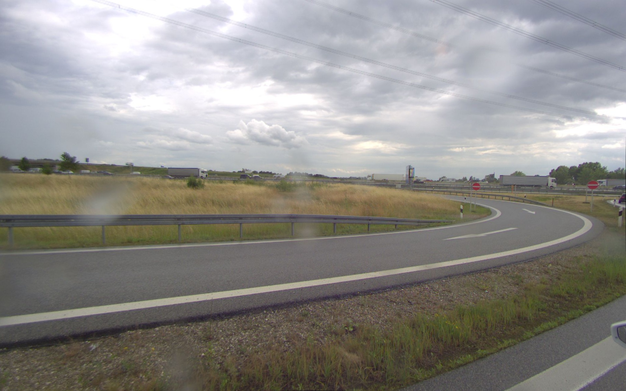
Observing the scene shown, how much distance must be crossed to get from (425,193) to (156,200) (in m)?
27.3

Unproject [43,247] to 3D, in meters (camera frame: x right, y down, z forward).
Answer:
(-6.72, 1.18, 7.92)

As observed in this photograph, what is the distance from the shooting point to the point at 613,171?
2778cm

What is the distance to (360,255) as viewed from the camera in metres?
7.50

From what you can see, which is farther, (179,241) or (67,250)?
(179,241)

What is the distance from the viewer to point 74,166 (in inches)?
3034

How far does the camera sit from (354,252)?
26.9 feet

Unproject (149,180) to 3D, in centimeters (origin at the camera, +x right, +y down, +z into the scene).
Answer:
(-2385, -243, 4620)

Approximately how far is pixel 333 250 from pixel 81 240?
23.6 ft

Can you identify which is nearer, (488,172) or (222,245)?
(222,245)

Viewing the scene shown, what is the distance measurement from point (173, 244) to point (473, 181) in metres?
31.4

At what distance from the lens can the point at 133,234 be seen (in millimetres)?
11504

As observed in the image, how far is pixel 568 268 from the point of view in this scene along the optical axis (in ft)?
22.0

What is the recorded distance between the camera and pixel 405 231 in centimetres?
1299

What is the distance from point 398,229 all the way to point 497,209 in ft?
66.3

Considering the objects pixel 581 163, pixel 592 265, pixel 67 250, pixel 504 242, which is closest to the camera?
pixel 592 265

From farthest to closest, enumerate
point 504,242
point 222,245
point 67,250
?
point 504,242
point 222,245
point 67,250

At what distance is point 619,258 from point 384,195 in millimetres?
24153

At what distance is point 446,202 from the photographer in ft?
107

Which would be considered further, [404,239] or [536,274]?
[404,239]

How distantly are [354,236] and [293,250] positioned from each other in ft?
12.6

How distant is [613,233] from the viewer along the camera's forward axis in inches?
480

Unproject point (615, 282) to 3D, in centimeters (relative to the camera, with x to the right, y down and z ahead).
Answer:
(572, 154, 612)
